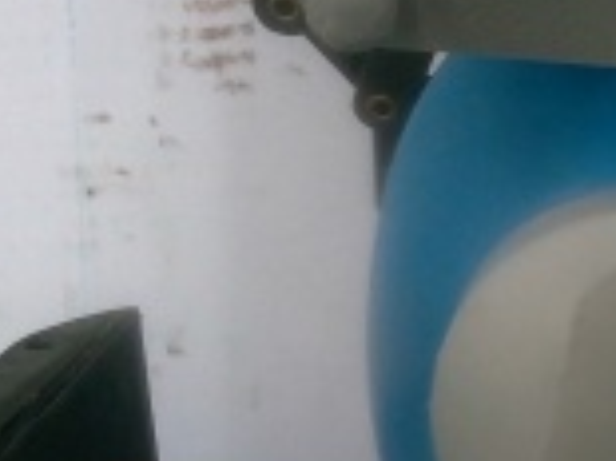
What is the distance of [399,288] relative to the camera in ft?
0.26

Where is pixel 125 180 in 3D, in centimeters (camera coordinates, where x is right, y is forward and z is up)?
(-7.6, 38.6, 2.0)

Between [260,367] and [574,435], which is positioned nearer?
[574,435]

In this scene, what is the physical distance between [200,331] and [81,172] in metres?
0.08

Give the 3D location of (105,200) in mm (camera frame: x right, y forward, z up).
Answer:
(-85, 389, 12)

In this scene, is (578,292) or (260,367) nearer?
(578,292)

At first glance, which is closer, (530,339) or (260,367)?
(530,339)

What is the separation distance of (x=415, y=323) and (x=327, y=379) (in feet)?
1.01

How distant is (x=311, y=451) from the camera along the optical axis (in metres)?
0.39

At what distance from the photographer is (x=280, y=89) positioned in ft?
1.20

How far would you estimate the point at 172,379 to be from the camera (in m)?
0.39

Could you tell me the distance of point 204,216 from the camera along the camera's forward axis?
0.38 meters

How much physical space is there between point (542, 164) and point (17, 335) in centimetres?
37.2

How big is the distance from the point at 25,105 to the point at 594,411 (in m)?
0.37

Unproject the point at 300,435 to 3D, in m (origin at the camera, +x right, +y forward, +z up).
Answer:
(-0.003, 0.385, -0.091)

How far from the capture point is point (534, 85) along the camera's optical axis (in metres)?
0.07

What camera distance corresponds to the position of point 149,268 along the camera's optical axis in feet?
1.28

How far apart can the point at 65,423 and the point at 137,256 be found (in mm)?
298

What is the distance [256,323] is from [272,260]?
0.03 meters

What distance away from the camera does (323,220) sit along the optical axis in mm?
370

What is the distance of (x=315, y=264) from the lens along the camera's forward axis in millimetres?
373
